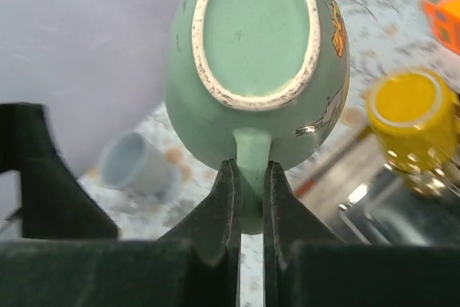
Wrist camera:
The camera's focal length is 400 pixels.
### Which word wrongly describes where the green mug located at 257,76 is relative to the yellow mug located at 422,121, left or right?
Right

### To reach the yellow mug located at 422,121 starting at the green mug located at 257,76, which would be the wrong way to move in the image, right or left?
Left

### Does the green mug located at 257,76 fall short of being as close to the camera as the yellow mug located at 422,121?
No

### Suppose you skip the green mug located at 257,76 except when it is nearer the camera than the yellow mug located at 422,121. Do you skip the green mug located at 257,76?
No

